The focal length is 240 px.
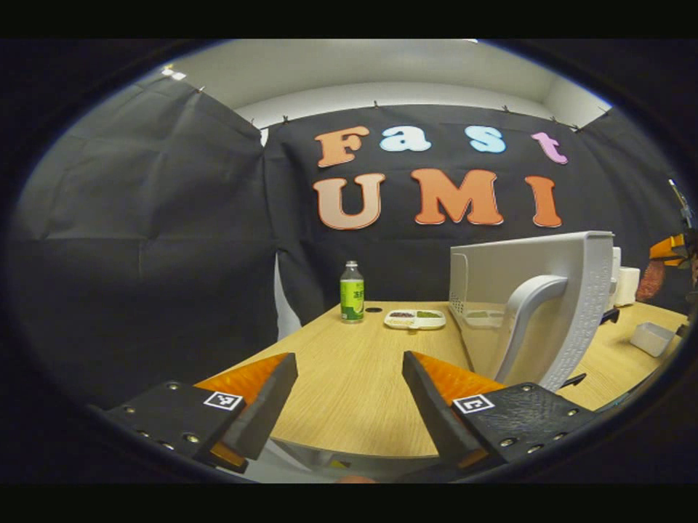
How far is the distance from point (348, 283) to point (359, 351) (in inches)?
8.26

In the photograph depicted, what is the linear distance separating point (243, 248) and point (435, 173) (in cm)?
88.5

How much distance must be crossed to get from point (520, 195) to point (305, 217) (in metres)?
1.00

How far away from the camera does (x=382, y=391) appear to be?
0.28 meters

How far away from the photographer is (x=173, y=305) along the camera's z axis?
21.24 inches

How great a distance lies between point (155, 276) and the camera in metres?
0.49

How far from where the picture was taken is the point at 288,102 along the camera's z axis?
4.182 ft

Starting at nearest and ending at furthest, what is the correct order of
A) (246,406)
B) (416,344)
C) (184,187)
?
(246,406), (416,344), (184,187)

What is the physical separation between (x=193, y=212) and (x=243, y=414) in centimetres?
80.5

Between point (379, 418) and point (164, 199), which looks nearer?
point (379, 418)

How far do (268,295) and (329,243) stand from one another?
39.3 cm

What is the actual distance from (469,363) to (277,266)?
0.96 metres

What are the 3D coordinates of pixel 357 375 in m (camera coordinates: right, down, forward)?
(0.014, 0.207, 0.331)

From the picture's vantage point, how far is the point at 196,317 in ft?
2.04

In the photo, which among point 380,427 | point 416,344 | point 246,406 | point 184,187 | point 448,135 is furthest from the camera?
point 448,135

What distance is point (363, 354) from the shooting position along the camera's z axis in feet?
1.35

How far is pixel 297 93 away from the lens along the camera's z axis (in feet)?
4.19

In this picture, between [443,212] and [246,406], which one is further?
[443,212]

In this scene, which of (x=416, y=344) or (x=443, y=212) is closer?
(x=416, y=344)

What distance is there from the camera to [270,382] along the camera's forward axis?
0.10m

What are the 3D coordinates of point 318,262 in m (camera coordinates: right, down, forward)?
(-0.144, 0.006, 1.074)

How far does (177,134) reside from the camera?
537 millimetres

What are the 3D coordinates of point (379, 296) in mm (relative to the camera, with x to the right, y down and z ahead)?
(130, 172, 981)
